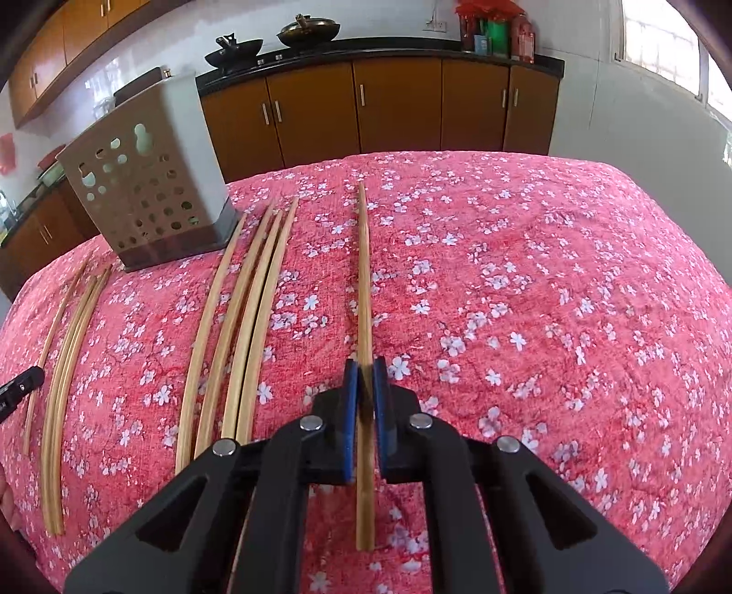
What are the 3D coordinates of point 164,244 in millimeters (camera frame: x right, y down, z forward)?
(-170, -45, 192)

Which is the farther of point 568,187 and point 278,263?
point 568,187

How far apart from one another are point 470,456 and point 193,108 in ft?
0.81

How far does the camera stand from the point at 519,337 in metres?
0.13

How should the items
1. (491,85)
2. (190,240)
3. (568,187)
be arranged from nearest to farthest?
(190,240) < (568,187) < (491,85)

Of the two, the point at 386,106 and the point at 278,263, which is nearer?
the point at 278,263

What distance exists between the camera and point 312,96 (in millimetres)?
1006

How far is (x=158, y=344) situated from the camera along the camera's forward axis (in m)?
0.15

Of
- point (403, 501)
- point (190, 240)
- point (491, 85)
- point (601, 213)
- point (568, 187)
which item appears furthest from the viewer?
point (491, 85)

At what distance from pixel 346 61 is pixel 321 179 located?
109.8 centimetres

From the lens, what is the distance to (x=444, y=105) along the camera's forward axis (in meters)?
1.10

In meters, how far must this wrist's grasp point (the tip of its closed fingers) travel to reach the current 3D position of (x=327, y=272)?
0.07

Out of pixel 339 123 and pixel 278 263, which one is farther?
pixel 339 123

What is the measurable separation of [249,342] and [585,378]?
183 millimetres

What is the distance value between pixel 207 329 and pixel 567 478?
0.671 feet

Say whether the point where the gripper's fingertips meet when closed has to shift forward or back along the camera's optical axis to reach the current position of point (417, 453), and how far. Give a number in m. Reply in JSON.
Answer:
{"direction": "back", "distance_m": 0.065}

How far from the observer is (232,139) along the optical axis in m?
1.07

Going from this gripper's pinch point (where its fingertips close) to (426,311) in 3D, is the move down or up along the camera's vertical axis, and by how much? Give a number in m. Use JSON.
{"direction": "up", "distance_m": 0.028}

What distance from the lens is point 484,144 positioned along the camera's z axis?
1.28 m

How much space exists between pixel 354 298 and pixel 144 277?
0.632ft

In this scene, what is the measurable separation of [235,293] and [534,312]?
18.0 cm

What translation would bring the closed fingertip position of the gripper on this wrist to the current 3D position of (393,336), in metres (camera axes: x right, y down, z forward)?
(0.013, -0.017, 0.012)

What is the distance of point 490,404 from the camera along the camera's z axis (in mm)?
112

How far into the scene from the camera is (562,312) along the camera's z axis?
0.14 m

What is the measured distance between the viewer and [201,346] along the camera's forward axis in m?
0.14

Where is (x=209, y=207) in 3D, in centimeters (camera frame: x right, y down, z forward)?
(-11.8, -6.8, 18.3)

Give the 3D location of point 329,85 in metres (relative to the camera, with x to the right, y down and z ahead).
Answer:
(-0.161, -0.929, 0.980)
